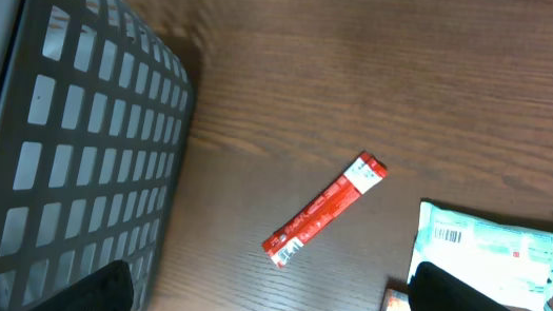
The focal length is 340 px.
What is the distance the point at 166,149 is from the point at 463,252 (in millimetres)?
311

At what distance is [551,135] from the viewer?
1.120 ft

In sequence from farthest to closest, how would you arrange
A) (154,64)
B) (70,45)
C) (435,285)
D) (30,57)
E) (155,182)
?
(155,182) → (154,64) → (70,45) → (30,57) → (435,285)

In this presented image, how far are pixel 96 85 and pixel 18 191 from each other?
7.8 centimetres

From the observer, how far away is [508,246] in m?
0.322

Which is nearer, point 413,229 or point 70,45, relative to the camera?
point 70,45

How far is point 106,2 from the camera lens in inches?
8.61

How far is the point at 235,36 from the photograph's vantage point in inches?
16.19

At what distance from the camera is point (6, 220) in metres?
0.171

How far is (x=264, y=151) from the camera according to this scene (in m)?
0.397

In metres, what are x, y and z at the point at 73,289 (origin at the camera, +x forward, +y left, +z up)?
(0.074, 0.045, -0.030)

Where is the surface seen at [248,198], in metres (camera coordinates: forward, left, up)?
(0.399, 0.033, -0.050)

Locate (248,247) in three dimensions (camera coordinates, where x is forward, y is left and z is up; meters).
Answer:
(0.396, 0.033, -0.107)

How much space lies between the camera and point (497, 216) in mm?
347

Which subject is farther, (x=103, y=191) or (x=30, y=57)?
(x=103, y=191)

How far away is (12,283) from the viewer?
185mm

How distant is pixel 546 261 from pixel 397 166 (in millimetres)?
155

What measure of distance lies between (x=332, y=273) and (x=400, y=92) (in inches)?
8.29

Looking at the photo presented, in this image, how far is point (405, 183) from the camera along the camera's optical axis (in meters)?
0.366

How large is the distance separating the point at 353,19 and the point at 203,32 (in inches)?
7.03

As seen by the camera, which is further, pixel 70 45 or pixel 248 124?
pixel 248 124

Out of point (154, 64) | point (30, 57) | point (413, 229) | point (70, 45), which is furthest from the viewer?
point (413, 229)

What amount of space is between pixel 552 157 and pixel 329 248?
0.239 m
